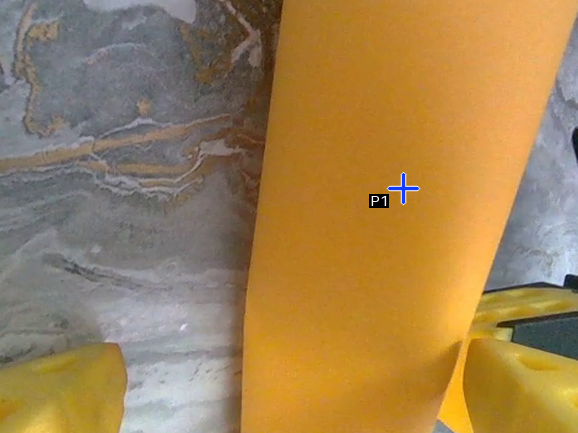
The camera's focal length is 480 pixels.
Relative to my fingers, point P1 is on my right.
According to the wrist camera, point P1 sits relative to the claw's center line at 3.8 cm up.
